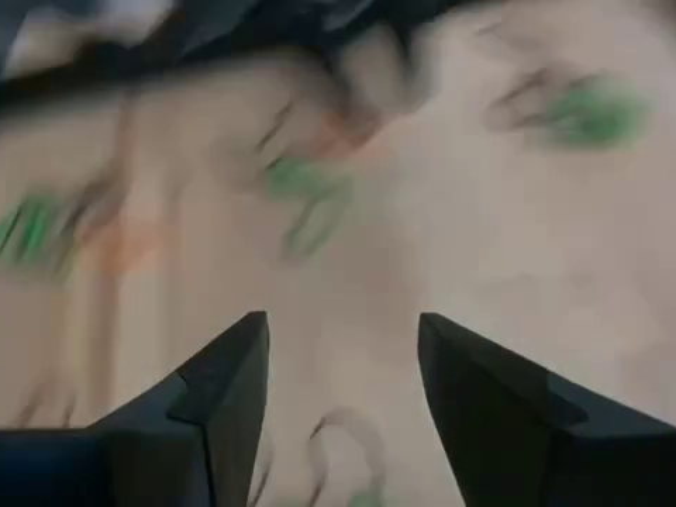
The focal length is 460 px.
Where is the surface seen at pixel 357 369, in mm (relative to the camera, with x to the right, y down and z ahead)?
(12, 80, 315)

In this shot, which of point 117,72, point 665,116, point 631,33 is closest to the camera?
point 665,116

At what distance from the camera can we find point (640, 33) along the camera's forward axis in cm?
44.8

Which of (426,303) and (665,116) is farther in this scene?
(665,116)

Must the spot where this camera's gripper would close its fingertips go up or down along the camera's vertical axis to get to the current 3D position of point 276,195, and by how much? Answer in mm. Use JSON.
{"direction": "up", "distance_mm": 70}

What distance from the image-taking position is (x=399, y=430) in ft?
0.961

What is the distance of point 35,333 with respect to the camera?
1.154 feet

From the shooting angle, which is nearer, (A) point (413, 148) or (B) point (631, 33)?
(A) point (413, 148)

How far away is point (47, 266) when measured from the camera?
38.3 cm

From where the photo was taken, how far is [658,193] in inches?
14.19

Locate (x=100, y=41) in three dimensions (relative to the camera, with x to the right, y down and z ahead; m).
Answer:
(-0.274, -0.245, 0.505)

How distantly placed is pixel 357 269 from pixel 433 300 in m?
0.060

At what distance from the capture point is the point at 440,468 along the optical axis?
11.03 inches

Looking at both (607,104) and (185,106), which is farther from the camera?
(185,106)

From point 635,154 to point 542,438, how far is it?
394mm

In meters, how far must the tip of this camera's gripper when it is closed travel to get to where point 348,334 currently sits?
0.221

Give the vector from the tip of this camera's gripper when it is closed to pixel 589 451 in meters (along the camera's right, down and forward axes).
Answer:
(0.029, 0.004, -0.053)

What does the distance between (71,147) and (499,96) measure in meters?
0.428

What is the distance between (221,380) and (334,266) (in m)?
0.287

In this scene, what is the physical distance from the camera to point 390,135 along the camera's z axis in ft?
1.367

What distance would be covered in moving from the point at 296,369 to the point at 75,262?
8.80 inches

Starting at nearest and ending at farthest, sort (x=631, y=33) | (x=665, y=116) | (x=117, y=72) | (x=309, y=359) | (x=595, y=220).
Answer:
(x=309, y=359)
(x=595, y=220)
(x=665, y=116)
(x=631, y=33)
(x=117, y=72)

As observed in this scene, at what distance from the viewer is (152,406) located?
0.061m

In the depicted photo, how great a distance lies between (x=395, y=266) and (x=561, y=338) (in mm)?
120

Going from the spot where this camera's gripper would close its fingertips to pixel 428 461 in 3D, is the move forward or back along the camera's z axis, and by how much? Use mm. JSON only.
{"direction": "forward", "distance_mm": 173}

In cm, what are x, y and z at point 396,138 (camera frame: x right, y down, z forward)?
(5.1, -10.3, 41.5)

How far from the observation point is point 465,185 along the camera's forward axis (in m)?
0.382
